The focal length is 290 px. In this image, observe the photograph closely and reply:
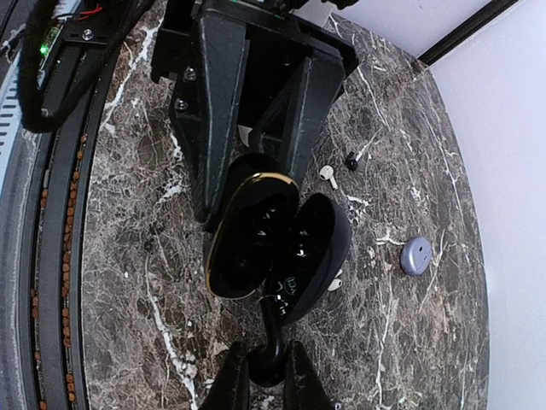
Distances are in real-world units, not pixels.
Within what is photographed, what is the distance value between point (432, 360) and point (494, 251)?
12.59 inches

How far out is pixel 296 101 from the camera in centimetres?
11.2

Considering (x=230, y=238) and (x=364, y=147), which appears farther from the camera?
(x=364, y=147)

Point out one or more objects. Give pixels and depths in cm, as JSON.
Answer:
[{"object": "black stemmed earbud", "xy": [273, 337], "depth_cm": 8.9}, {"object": "small round lavender case", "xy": [416, 254], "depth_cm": 36.2}, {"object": "white earbud", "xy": [328, 177], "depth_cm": 35.1}, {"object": "dark earbud", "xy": [351, 160], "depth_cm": 37.7}]

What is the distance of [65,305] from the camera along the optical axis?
20.4 cm

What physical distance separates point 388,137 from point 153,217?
383mm

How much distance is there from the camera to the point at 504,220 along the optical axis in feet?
1.613

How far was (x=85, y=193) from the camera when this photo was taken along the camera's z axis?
234 millimetres

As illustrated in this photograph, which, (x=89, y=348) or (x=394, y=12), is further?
(x=394, y=12)

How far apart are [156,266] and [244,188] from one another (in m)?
0.194

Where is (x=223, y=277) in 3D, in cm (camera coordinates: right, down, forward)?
(-1.4, 2.5, 9.9)

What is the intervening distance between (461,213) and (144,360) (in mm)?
593

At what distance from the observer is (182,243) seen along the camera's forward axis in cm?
26.2

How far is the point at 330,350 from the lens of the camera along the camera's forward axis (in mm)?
294

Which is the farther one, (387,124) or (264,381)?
(387,124)

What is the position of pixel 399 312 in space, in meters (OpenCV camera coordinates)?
(0.185, 0.146, 0.354)

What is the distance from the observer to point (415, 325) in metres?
0.361

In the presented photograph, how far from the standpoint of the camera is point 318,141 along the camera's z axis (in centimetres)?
37.3
